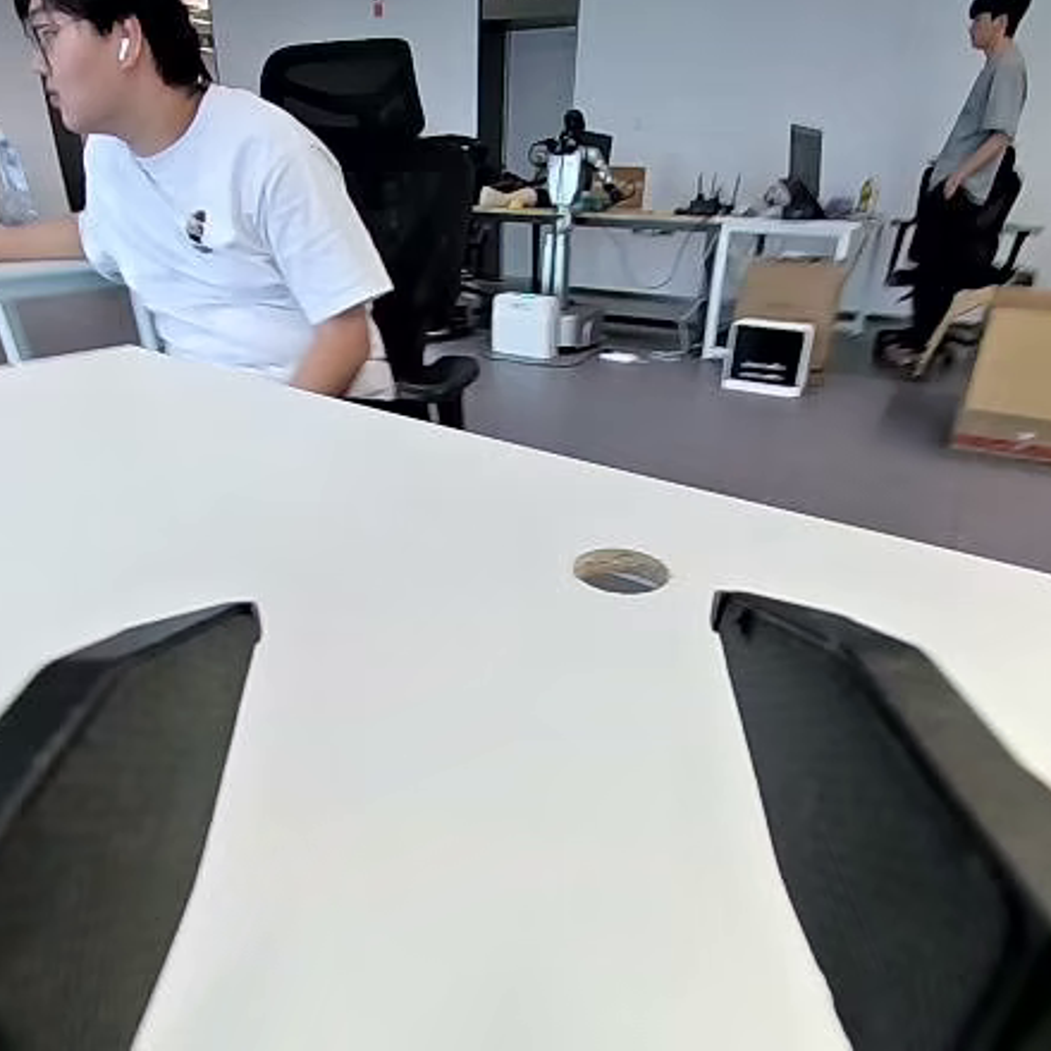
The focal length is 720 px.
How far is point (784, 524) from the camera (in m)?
0.404
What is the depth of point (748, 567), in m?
0.364
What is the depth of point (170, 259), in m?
1.020
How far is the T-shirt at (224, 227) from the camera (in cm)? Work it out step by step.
Real span ~ 35.5 cm
Opposite edges: (139, 301), (321, 145)
Span in the image = sqrt((321 - 139)**2 + (301 - 145)**2) = 240 px
Distance from the camera = focal length * real span / span in the image = 720 * 35.5 / 240 = 106.5 cm
